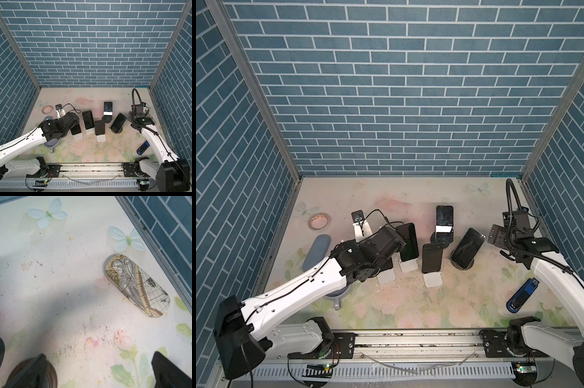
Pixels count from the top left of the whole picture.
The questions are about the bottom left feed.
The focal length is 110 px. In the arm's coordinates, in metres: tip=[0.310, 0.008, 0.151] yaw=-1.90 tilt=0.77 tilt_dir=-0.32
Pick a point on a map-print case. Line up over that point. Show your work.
Map-print case: at (137, 285)
Going straight down, the gripper lands at: (97, 343)
Error right in the image ≈ 0.087 m
Error up in the image ≈ 0.108 m
Image right, in the arm's axes = (cos(yaw), sin(yaw)) = (cos(-1.90), sin(-1.90)) = (-0.323, -0.946)
Image up, in the arm's axes = (-sin(yaw), cos(yaw)) = (0.946, -0.323)
Move = error right · image right + error up · image up = 0.087 · (-0.323, -0.946) + 0.108 · (0.946, -0.323) = (0.074, -0.117) m
Goal = tip + move = (0.310, 0.008) + (0.074, -0.117) = (0.384, -0.109) m
Length of the move = √(0.074² + (-0.117)²) = 0.138 m
Lined up already (within 0.02 m)? 0.138 ≥ 0.02, so no
